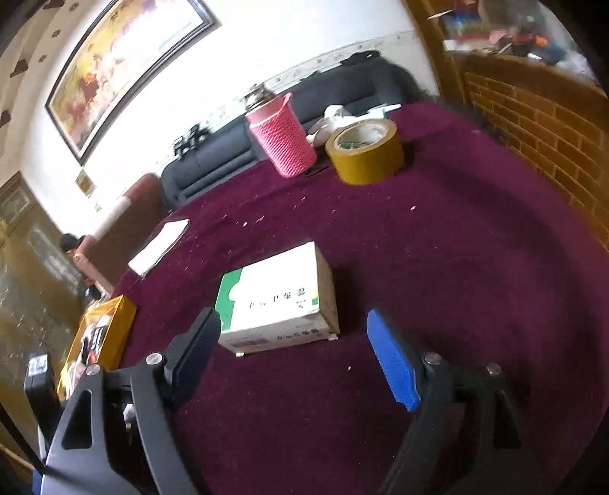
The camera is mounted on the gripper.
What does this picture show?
A gripper reaches toward a white and green box on a dark purple covered surface, with a roll of tape, a pink object and a dark sofa behind it.
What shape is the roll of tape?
A ring
How far is the spot at [359, 207] from where the picture was taken? Give it in millimetres. Roughly is fine.
276 millimeters
how much further back is the spot at [110, 199] compared to the box at pixel [280, 301]
Give it in millimetres. Roughly is fine.
1662 millimeters
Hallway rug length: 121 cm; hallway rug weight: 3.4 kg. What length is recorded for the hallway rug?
121 cm
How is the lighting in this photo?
The room is fairly well lit, with a bright white wall in the background.
If I'm looking through this camera, how far away is the spot at [316, 213]? Give it in millimetres. Roughly is fine.
311 millimeters
